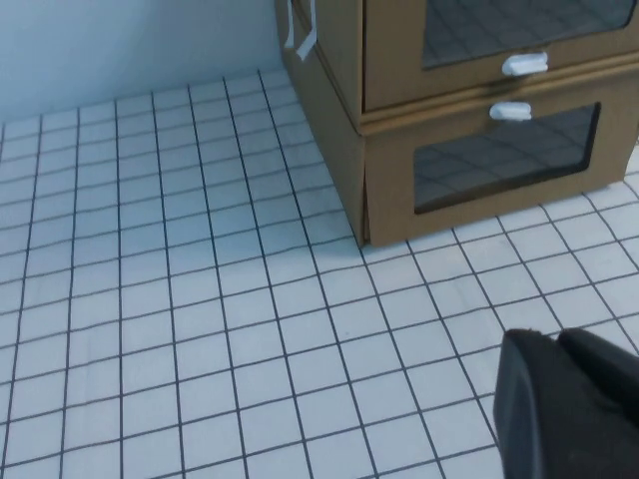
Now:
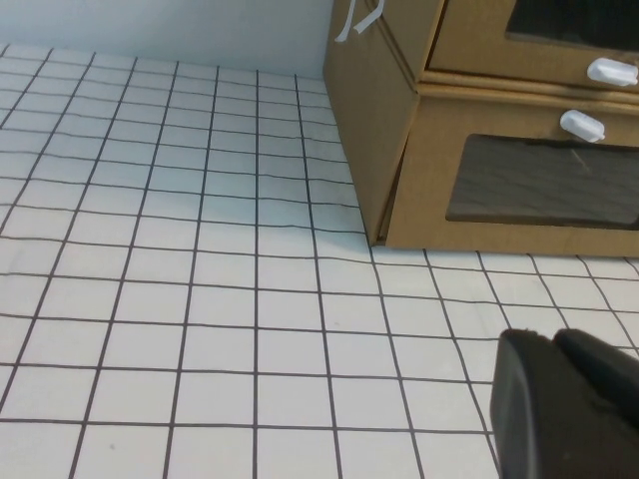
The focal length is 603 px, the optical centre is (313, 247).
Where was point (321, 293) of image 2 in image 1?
[329, 308]
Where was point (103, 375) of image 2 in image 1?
[184, 430]
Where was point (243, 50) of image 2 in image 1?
[205, 66]
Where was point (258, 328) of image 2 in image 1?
[287, 355]
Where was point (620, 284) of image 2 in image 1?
[577, 222]
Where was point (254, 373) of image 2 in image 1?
[293, 396]
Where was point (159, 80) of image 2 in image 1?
[142, 121]
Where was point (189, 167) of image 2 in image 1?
[194, 212]
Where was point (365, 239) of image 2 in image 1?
[355, 242]
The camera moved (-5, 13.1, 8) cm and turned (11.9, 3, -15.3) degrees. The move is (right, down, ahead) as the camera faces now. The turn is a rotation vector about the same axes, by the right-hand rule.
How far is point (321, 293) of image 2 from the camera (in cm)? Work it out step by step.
Match in image 1: (329, 308)
Lens distortion: small
Without the rotation = (329, 308) rotated by (-11.9, -3, 15.3) degrees = (263, 436)
Shift in y = 436 − 293 = 143 px
Pixels from centre = 436 − 247 = 189 px
Depth = (focal length × move down − pixels from centre × move ahead) ÷ shift = (603 × 13.1 − 189 × 8) ÷ 143 = (7899.3 − 1512) ÷ 143 = 6387.3 ÷ 143 = 44.7 cm
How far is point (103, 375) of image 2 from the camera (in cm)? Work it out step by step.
Match in image 1: (184, 430)
Lens distortion: small
Without the rotation = (184, 430) rotated by (-11.9, -3, 15.3) degrees = (72, 530)
Shift in y = 530 − 375 = 155 px
Pixels from centre = 530 − 247 = 283 px
Depth = (focal length × move down − pixels from centre × move ahead) ÷ shift = (603 × 13.1 − 283 × 8) ÷ 155 = (7899.3 − 2264) ÷ 155 = 5635.3 ÷ 155 = 36.4 cm
